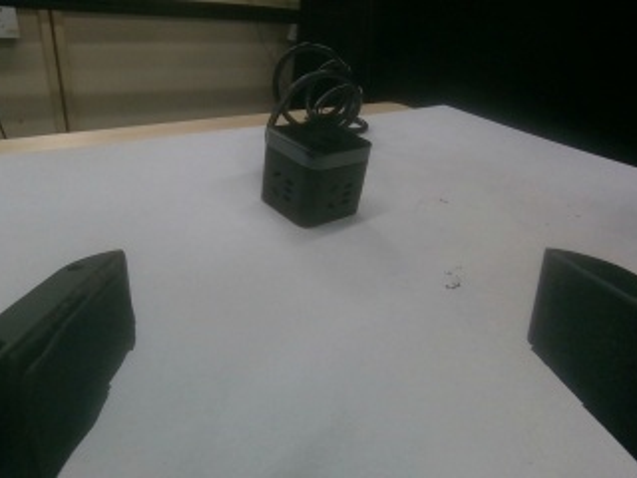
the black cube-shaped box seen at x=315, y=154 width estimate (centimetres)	7.2
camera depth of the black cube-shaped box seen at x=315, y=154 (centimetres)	28.3
